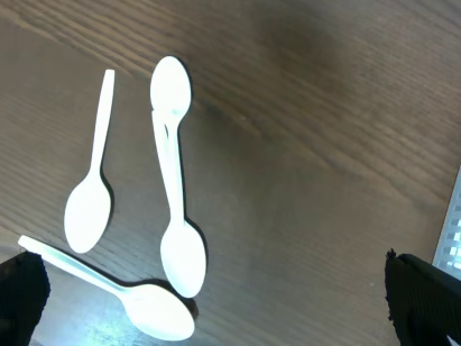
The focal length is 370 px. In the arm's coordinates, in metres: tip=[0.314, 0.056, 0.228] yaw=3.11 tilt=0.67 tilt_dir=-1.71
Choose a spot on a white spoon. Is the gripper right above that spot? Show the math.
White spoon: at (183, 255)
Spot straight below the gripper: (186, 237)
Offset right in the image: about -0.002 m
Offset up in the image: about -0.016 m
Image right, in the arm's axes = (cos(yaw), sin(yaw)) = (cos(3.11), sin(3.11)) = (-1.000, 0.032)
Image up, in the arm's axes = (-sin(yaw), cos(yaw)) = (-0.032, -1.000)
Move = offset right * image right + offset up * image up = -0.002 * (-1.000, 0.032) + (-0.016) * (-0.032, -1.000) = (0.003, 0.016) m
New position = tip + move = (0.314, 0.056) + (0.003, 0.016) = (0.317, 0.072) m
Length of the move = sqrt(0.003^2 + 0.016^2) = 0.016 m
Lined up (within 0.02 m)? 0.016 < 0.02, so yes
